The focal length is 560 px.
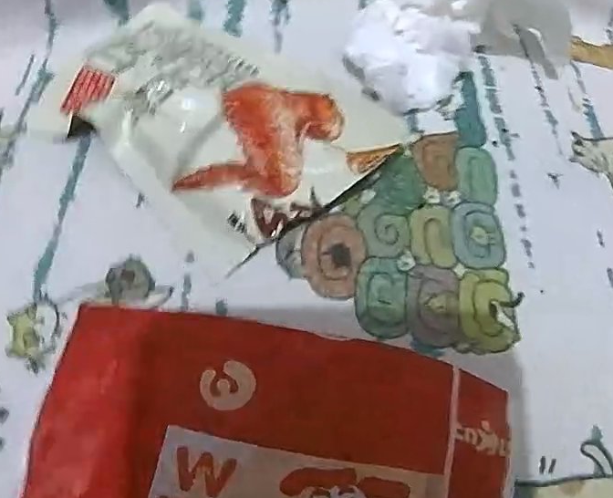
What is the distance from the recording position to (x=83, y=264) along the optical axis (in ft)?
0.484

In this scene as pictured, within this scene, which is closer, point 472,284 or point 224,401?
point 224,401

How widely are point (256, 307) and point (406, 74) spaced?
9.5 centimetres

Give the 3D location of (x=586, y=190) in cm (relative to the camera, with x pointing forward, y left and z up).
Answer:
(16.7, -9.0, 2.3)

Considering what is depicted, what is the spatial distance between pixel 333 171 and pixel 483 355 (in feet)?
0.212

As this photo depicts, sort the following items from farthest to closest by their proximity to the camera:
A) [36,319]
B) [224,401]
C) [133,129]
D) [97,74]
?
[97,74] → [133,129] → [36,319] → [224,401]

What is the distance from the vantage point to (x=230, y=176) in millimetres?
150

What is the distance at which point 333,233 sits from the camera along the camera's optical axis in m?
0.153

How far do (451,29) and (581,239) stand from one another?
8.4 cm

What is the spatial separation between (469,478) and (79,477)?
0.078 meters

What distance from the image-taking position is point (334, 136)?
16.3 centimetres

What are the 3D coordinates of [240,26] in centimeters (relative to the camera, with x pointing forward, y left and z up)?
(20.6, 2.4, 8.8)

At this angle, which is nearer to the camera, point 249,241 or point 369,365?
point 369,365

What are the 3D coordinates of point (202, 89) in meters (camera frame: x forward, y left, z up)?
(0.166, 0.031, 0.050)

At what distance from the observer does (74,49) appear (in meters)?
0.203

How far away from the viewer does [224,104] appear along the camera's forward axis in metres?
0.162

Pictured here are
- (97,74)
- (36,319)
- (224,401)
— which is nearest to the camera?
(224,401)

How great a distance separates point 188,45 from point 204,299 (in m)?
0.100

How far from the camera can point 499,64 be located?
0.198 m

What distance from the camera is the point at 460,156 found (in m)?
0.170

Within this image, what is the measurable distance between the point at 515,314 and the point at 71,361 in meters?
0.111

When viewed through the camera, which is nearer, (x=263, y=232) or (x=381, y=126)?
(x=263, y=232)

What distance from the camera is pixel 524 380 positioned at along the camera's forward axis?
0.131 metres
